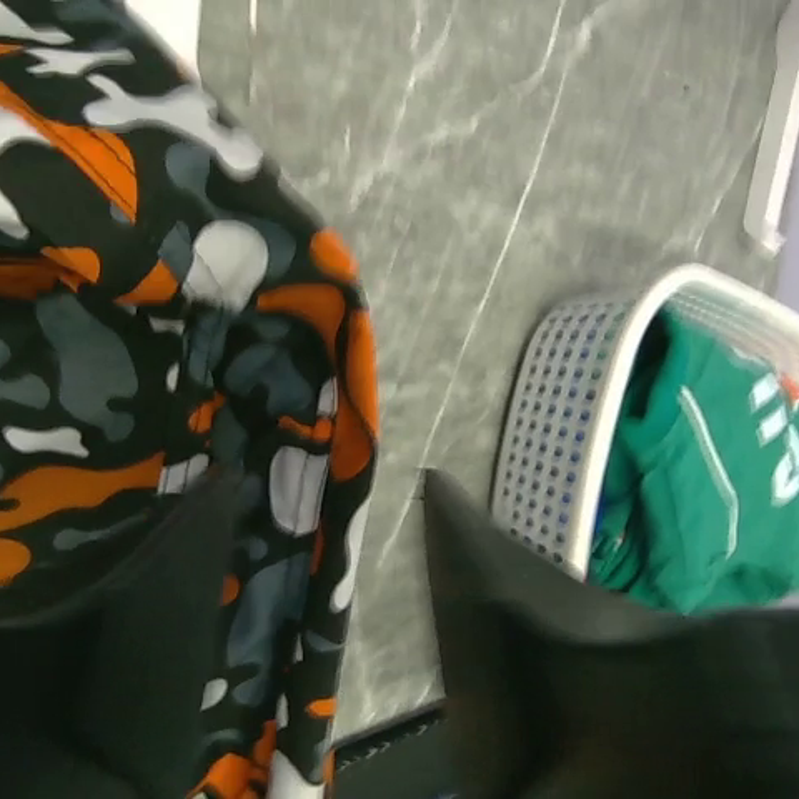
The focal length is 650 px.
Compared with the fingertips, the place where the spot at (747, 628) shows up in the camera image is lower.
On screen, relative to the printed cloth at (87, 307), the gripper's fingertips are lower.
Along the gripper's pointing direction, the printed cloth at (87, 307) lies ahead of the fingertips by 0.052 m.
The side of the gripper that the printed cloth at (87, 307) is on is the left.
